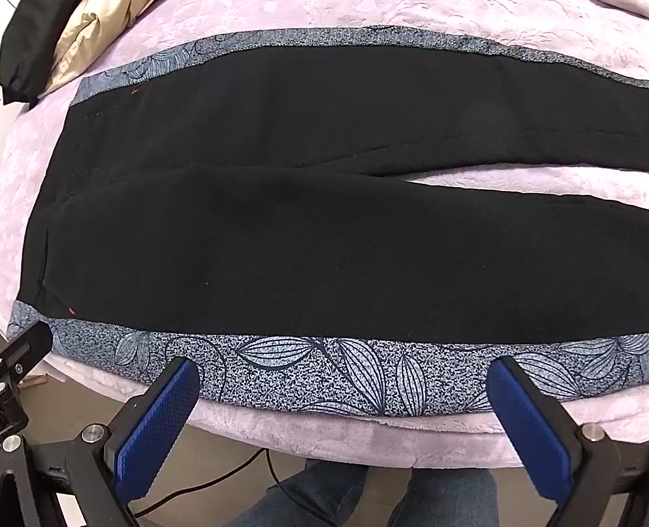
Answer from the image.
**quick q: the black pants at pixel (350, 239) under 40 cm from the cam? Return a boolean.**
true

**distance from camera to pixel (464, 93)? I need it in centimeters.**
I'd estimate 26.3 cm.

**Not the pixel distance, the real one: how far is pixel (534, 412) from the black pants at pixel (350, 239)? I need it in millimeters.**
approx 172 mm

